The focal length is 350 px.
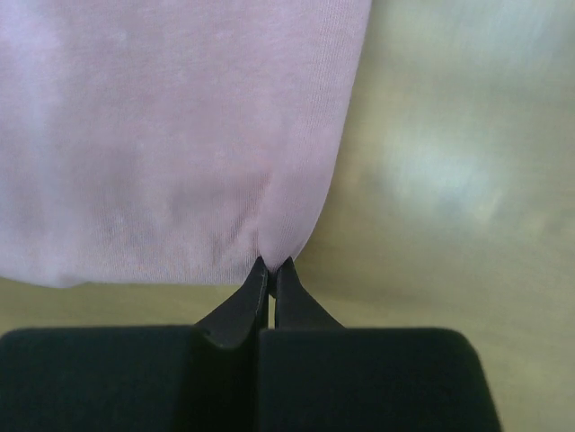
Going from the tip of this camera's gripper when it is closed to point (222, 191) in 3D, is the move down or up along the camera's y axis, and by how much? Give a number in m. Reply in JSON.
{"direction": "up", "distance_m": 0.030}

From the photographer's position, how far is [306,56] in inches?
4.45

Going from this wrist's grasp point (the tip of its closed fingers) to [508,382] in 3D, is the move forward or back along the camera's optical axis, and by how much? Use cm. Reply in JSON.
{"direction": "forward", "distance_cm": 2.2}

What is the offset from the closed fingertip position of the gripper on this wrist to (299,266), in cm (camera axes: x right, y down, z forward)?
(1.0, 0.1, 0.4)

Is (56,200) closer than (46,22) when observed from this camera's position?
No

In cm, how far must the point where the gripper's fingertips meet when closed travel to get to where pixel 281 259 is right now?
1.1

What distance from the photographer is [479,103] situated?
114 millimetres

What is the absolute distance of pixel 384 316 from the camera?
16.1 centimetres

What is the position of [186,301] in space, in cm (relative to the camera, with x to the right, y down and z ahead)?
(-5.0, 4.0, 17.0)

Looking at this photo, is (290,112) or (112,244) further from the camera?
(112,244)

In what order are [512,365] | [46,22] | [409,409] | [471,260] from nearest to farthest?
[409,409]
[46,22]
[471,260]
[512,365]

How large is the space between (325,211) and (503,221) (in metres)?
0.067

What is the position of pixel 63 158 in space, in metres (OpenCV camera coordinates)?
(-0.088, -0.023, 0.135)

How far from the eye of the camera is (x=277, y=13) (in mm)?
110

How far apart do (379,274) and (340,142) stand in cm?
6.0

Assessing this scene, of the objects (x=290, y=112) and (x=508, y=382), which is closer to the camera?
(x=290, y=112)

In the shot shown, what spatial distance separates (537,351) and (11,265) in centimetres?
24.2

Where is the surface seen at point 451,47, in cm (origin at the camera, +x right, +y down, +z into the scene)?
(5.0, -5.3, 10.8)

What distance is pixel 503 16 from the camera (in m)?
0.103

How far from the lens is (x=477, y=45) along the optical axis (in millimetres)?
107

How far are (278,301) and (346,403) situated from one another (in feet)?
0.222

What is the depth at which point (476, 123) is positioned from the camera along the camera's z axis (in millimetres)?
117

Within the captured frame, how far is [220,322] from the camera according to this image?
0.082m

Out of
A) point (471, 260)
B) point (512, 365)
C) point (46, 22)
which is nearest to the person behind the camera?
point (46, 22)

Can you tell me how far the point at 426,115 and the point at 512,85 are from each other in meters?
0.027

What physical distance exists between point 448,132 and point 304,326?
84 mm

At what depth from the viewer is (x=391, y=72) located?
11.3 centimetres
